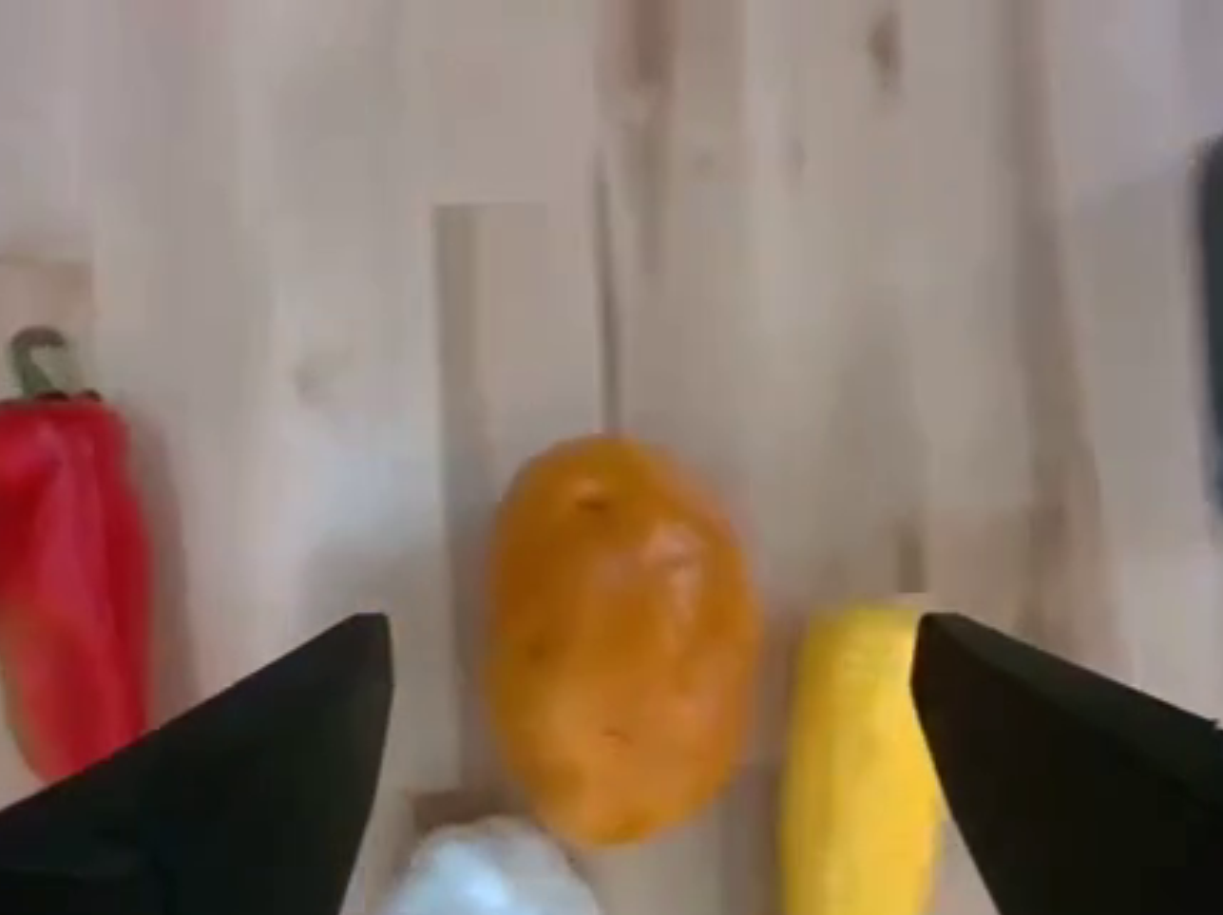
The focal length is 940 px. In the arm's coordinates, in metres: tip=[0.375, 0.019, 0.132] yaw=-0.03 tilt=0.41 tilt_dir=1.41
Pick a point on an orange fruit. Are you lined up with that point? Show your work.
Orange fruit: pixel (622, 671)
Going straight down, the gripper lands at: (617, 615)
Error right in the picture ≈ 0.001 m
Error up in the picture ≈ -0.012 m
Picture right, in the arm's axes = (cos(yaw), sin(yaw)) = (cos(-0.03), sin(-0.03)) = (1.000, -0.030)
Picture up, in the arm's axes = (-sin(yaw), cos(yaw)) = (0.030, 1.000)
Move = error right × picture right + error up × picture up = 0.001 × (1.000, -0.030) + (-0.012) × (0.030, 1.000) = (0.001, -0.012) m
New position = tip + move = (0.375, 0.019) + (0.001, -0.012) = (0.376, 0.007) m
Distance to move = √(0.001² + (-0.012)²) = 0.012 m
Lined up (within 0.02 m)? 0.012 < 0.02, so yes
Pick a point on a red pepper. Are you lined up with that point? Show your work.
Red pepper: pixel (61, 574)
Going straight down, the gripper lands at: (617, 615)
Error right in the picture ≈ -0.121 m
Error up in the picture ≈ 0.007 m
Picture right, in the arm's axes = (cos(yaw), sin(yaw)) = (cos(-0.03), sin(-0.03)) = (1.000, -0.030)
Picture up, in the arm's axes = (-sin(yaw), cos(yaw)) = (0.030, 1.000)
Move = error right × picture right + error up × picture up = -0.121 × (1.000, -0.030) + 0.007 × (0.030, 1.000) = (-0.121, 0.011) m
New position = tip + move = (0.375, 0.019) + (-0.121, 0.011) = (0.254, 0.030) m
Distance to move = √((-0.121)² + 0.011²) = 0.121 m
Lined up (within 0.02 m)? 0.121 ≥ 0.02, so no
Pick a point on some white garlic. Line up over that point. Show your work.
White garlic: pixel (483, 913)
Going straight down, the gripper lands at: (617, 615)
Error right in the picture ≈ -0.028 m
Error up in the picture ≈ -0.067 m
Picture right, in the arm's axes = (cos(yaw), sin(yaw)) = (cos(-0.03), sin(-0.03)) = (1.000, -0.030)
Picture up, in the arm's axes = (-sin(yaw), cos(yaw)) = (0.030, 1.000)
Move = error right × picture right + error up × picture up = -0.028 × (1.000, -0.030) + (-0.067) × (0.030, 1.000) = (-0.030, -0.066) m
New position = tip + move = (0.375, 0.019) + (-0.030, -0.066) = (0.345, -0.047) m
Distance to move = √((-0.030)² + (-0.066)²) = 0.072 m
Already lined up (within 0.02 m)? 0.072 ≥ 0.02, so no
